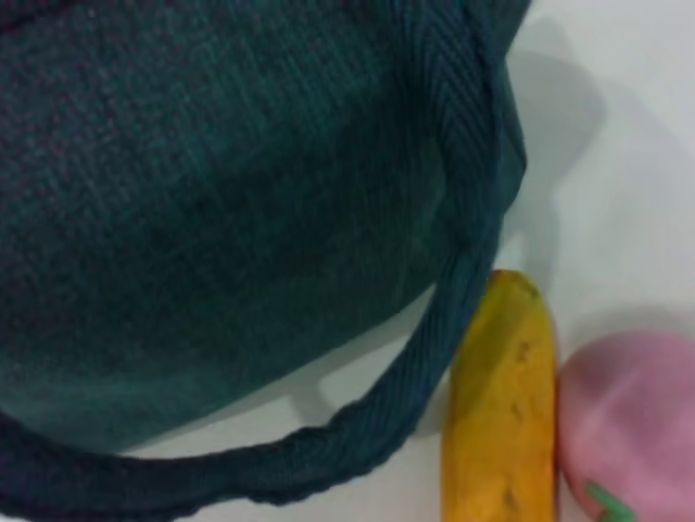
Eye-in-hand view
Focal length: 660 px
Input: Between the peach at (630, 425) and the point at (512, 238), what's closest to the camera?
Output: peach at (630, 425)
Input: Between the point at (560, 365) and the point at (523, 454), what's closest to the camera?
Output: point at (523, 454)
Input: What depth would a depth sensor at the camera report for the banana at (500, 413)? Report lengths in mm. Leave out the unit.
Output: 219
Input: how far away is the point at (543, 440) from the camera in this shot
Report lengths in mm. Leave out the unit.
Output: 217
